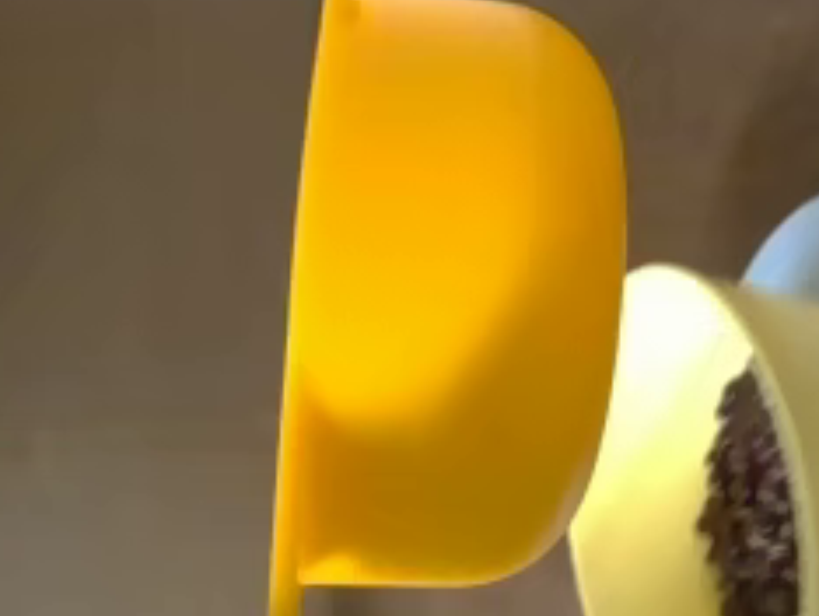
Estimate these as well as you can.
Estimate how far from the lens the yellow scoop located at (456, 274) is.
94 mm
Guess the length of the yellow scoop located at (456, 274).
54 mm
Quick check: width of the yellow scoop located at (456, 274)?
28 mm
